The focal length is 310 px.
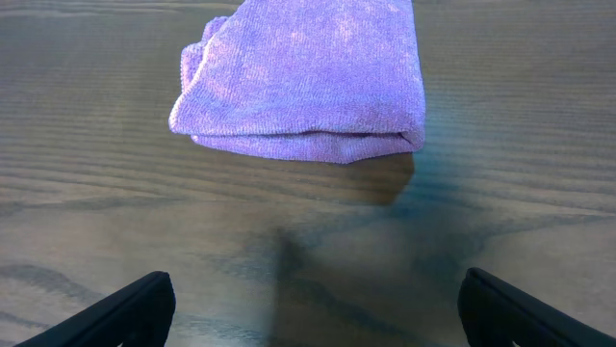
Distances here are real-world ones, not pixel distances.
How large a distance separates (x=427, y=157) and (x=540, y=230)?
7.2 cm

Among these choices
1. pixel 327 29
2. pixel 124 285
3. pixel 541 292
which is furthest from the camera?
pixel 327 29

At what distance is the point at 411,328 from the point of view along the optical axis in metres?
0.156

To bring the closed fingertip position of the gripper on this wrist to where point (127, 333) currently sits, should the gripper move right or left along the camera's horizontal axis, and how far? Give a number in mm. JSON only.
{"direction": "left", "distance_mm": 44}

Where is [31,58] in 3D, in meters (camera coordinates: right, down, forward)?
(-0.252, -0.104, 0.279)

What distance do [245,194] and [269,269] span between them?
5.0cm

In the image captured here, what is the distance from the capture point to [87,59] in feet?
0.889

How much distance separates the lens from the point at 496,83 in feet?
0.705

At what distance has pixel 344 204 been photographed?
7.40 inches

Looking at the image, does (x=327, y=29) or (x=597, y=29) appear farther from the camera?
(x=597, y=29)

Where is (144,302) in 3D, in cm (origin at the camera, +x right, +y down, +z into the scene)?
(-4.4, 3.4, 8.2)

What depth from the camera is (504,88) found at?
0.212 m

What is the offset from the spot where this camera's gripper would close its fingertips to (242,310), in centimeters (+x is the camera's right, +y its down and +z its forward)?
(-3.6, 4.0, 7.3)

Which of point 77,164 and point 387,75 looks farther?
point 77,164

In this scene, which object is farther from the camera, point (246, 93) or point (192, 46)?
point (192, 46)

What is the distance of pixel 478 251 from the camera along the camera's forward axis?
0.552ft

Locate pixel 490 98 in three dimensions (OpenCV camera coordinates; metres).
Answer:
(0.122, -0.051, 0.210)

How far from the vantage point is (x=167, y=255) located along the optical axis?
0.186m

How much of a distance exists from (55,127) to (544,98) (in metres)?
0.355

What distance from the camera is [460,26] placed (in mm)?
241

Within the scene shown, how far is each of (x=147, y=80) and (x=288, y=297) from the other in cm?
20.4

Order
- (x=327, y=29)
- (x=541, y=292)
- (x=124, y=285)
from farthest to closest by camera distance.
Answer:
(x=327, y=29)
(x=124, y=285)
(x=541, y=292)

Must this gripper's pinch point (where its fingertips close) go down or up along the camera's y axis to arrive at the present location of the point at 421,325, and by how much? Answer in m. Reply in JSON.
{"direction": "down", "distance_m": 0.042}

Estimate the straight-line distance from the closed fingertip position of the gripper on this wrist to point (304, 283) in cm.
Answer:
8.0

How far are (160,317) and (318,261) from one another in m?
0.098

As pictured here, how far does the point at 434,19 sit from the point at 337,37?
10.0 cm

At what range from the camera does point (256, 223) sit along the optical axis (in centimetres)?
18.9
